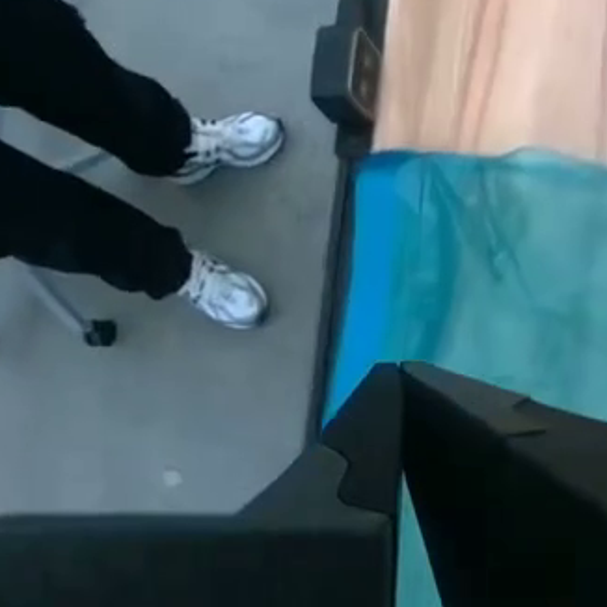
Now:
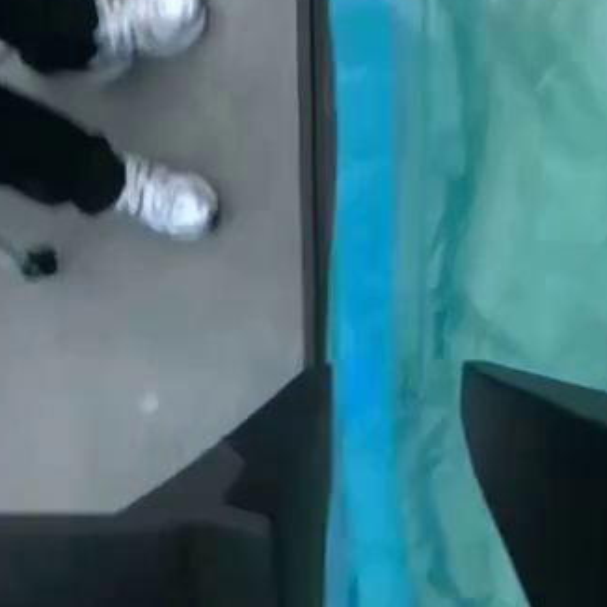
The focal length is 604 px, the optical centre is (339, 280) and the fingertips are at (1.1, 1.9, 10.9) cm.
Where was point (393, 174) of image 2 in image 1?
[387, 311]
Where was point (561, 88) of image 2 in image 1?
[509, 267]
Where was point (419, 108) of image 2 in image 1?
[411, 267]
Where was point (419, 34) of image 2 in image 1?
[416, 216]
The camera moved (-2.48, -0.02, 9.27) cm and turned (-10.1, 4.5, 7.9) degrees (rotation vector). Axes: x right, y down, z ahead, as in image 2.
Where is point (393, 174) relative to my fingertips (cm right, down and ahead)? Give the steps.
Same point in image 1: (387, 311)
Lens distortion: small
Corrected for the turn = (387, 311) rotated by (10.1, -4.5, -7.9) degrees = (336, 201)
Shift in x = 336 − 393 = -57 px
Pixels from centre = 336 − 339 = -3 px
Depth = (focal length × move right − pixels from centre × move ahead) ÷ shift = (604 × (-2.48) − (-3) × 9.27) ÷ (-57) = (-1497.92 − (-27.81)) ÷ (-57) = -1470.11 ÷ (-57) = 25.8 cm
Right of the camera = (x − centre x) × depth ÷ focal length = (393 − 339) × 25.8 ÷ 604 = 2.3 cm
Down from the camera = (y − centre y) × depth ÷ focal length = (174 − 280) × 25.8 ÷ 604 = -4.5 cm
From the fingertips = (right, down, depth) − fingertips = (2.3, -4.5, 25.8) − (1.1, 1.9, 10.9) = (1.2, -6.4, 14.9) cm
Between the fingers? no
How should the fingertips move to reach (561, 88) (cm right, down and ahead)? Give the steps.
Same point in image 1: (509, 267)
Lens distortion: small
Corrected for the turn = (509, 267) rotated by (10.1, -4.5, -7.9) degrees = (451, 140)
Shift in x = 451 − 561 = -110 px
Pixels from centre = 451 − 339 = 112 px
Depth = (focal length × move right − pixels from centre × move ahead) ÷ shift = (604 × (-2.48) − 112 × 9.27) ÷ (-110) = (-1497.92 − 1038.24) ÷ (-110) = -2536.16 ÷ (-110) = 23.1 cm
Right of the camera = (x − centre x) × depth ÷ focal length = (561 − 339) × 23.1 ÷ 604 = 8.5 cm
Down from the camera = (y − centre y) × depth ÷ focal length = (88 − 280) × 23.1 ÷ 604 = -7.3 cm
From the fingertips = (right, down, depth) − fingertips = (8.5, -7.3, 23.1) − (1.1, 1.9, 10.9) = (7.4, -9.2, 12.2) cm
Between the fingers? no
